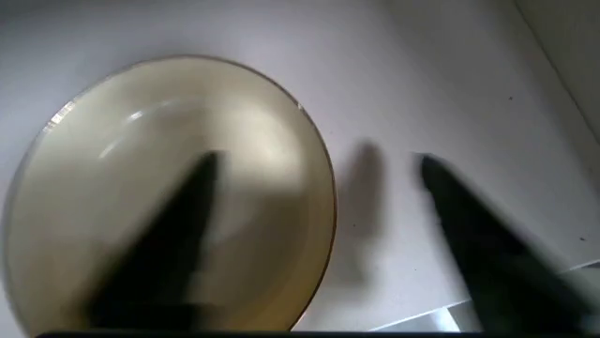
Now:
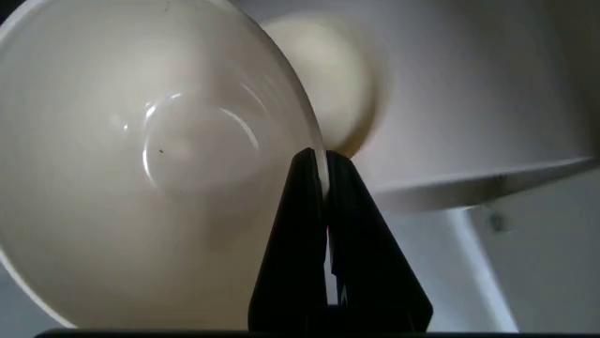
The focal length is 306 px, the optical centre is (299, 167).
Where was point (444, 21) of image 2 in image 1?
[408, 68]
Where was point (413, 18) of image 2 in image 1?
[363, 65]
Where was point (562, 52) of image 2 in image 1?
[577, 107]
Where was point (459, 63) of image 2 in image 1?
[442, 129]
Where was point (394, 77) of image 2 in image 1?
[351, 157]
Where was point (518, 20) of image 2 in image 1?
[506, 64]
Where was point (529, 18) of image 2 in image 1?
[519, 61]
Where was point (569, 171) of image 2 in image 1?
out of view
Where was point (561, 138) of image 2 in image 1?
out of view
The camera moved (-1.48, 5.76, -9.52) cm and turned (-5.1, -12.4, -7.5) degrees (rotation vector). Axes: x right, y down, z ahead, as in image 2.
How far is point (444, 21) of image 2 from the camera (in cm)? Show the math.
In image 1: (408, 68)
Lens distortion: small
Without the rotation = (408, 68) rotated by (5.1, 12.4, 7.5) degrees = (512, 45)
Disparity in x = 512 - 444 = 68 px
Pixels from centre = 512 - 299 = 213 px
Depth = (focal length * move right - pixels from centre * move ahead) / disparity = (306 * (-1.48) - 213 * (-9.52)) / 68 = (-452.88 - (-2027.76)) / 68 = 1574.88 / 68 = 23.2 cm
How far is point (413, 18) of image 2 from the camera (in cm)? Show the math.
In image 1: (363, 65)
Lens distortion: small
Without the rotation = (363, 65) rotated by (5.1, 12.4, 7.5) degrees = (457, 39)
Disparity in x = 457 - 413 = 44 px
Pixels from centre = 457 - 299 = 158 px
Depth = (focal length * move right - pixels from centre * move ahead) / disparity = (306 * (-1.48) - 158 * (-9.52)) / 44 = (-452.88 - (-1504.16)) / 44 = 1051.28 / 44 = 23.9 cm
